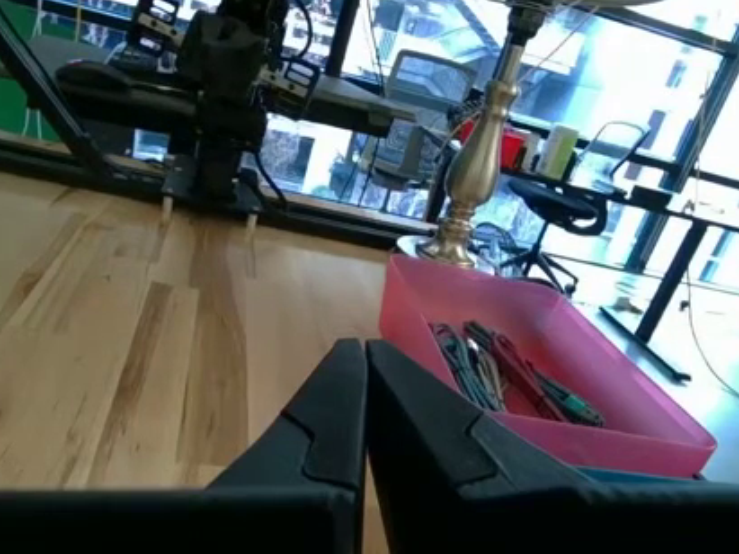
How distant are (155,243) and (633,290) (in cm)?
385.8

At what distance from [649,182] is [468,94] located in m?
1.640

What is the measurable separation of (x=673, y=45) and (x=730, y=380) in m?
2.070

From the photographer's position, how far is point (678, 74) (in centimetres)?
384.2

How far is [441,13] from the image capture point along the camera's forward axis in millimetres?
3368

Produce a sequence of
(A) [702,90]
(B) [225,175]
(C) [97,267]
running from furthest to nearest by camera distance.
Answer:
(A) [702,90] → (B) [225,175] → (C) [97,267]

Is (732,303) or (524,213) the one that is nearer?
(524,213)

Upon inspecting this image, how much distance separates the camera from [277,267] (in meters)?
0.642

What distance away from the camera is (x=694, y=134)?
4.019 metres

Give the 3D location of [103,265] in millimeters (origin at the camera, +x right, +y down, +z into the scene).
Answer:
(-246, -11, 517)

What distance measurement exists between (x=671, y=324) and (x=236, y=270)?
144.74 inches

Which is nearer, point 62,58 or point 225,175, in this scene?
point 225,175

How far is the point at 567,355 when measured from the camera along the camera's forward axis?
0.580 m

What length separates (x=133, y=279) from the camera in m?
0.511

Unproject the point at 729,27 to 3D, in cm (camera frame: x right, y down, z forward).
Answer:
(223.9, -156.3, 379.1)

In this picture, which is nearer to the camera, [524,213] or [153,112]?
[153,112]

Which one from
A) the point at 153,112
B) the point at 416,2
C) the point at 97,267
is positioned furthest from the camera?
the point at 416,2

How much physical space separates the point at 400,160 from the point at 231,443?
2.847m

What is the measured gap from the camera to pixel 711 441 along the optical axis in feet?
1.347

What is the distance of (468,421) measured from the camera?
7.4 centimetres

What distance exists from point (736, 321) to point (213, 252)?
4.367 metres

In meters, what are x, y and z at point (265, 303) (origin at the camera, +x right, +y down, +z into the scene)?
(-0.100, 0.025, 0.550)

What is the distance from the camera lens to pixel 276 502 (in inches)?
1.38
